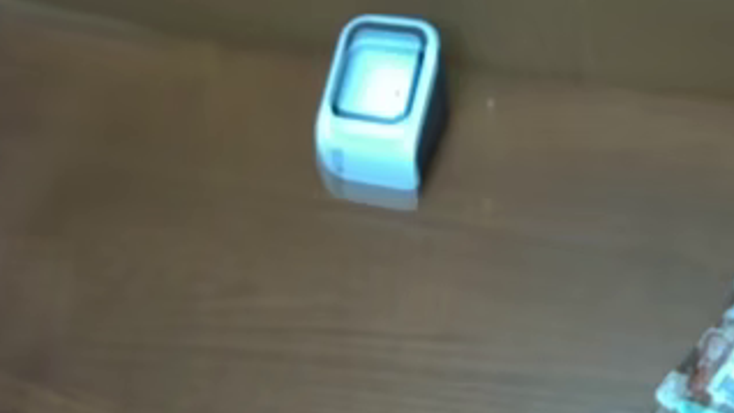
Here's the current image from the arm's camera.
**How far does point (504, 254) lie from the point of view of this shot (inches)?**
The camera is 22.9 in from point (504, 254).

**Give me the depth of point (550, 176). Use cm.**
Approximately 60.7 cm.

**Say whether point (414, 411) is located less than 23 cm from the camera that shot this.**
No

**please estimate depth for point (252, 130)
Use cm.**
Point (252, 130) sits about 72.9 cm away.

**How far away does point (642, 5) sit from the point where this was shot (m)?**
About 0.555 m.

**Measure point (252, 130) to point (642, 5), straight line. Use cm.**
~37.2 cm

